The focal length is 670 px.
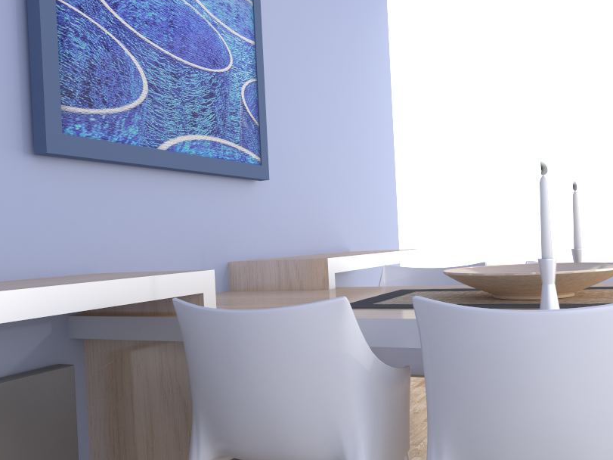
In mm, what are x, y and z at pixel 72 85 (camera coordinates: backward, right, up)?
(-1998, -695, 427)

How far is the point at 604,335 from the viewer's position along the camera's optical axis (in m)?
1.10

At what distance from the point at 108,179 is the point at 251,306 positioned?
64 cm

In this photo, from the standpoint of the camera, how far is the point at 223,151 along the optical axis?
106 inches

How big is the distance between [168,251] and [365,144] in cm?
211

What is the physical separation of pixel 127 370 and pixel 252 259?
106cm

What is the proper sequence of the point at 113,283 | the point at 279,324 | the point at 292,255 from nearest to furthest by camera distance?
the point at 279,324 → the point at 113,283 → the point at 292,255

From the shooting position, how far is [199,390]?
1521mm

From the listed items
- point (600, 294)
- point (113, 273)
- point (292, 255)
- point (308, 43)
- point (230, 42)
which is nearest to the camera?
point (600, 294)

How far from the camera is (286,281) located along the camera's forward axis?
2686mm

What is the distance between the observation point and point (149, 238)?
2371 millimetres

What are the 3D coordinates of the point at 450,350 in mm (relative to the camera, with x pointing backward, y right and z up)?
(-1229, 264, -222)

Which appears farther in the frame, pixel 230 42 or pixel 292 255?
pixel 292 255

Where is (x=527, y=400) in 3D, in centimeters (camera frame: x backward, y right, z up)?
(-116, 38, -30)

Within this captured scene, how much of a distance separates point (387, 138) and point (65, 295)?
3.49 metres

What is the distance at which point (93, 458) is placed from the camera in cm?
206

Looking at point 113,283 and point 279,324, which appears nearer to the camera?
point 279,324

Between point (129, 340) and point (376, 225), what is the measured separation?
261 centimetres

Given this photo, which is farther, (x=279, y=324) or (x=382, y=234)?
(x=382, y=234)

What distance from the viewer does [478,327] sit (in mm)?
1179

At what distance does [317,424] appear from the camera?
1.39 m

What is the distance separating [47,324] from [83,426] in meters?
0.35

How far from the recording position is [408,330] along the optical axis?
5.04 ft
